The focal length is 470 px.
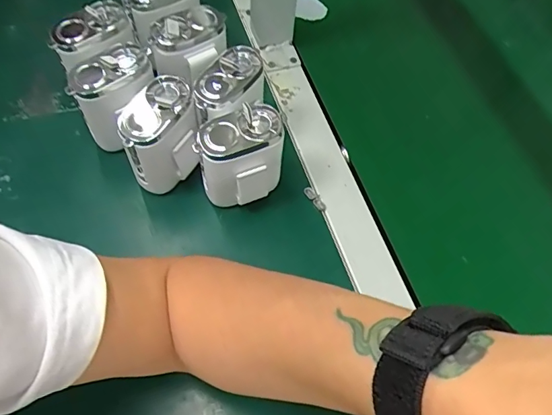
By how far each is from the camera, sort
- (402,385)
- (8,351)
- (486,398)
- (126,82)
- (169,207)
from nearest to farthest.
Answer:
(486,398), (402,385), (8,351), (126,82), (169,207)

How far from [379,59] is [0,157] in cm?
40.0

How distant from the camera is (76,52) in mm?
394

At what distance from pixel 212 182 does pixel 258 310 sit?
169 mm

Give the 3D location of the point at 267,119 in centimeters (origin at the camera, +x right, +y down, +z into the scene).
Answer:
(-0.7, -7.0, 37.4)

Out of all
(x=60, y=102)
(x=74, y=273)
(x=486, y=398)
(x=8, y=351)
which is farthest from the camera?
(x=60, y=102)

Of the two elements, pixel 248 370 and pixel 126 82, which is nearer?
pixel 248 370

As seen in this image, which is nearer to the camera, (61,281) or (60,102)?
(61,281)

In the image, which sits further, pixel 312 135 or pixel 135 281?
pixel 312 135

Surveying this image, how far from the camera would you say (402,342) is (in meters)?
0.180

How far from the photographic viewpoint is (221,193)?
1.318ft

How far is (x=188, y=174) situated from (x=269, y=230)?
0.305 ft

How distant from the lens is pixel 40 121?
0.459 m

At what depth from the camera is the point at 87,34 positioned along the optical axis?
0.403 metres

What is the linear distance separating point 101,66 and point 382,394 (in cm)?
33.5

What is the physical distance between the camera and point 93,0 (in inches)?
15.59

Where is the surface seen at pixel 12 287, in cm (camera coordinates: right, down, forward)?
(-11.8, 3.6, 21.1)

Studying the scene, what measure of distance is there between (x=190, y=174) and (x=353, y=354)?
0.259 meters

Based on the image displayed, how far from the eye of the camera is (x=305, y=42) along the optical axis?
1.708 feet

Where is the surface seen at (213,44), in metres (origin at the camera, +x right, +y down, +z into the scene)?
(-0.055, -0.143, 0.416)

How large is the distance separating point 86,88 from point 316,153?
207 millimetres

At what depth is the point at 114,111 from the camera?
388 millimetres

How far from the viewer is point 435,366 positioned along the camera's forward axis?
0.557 ft
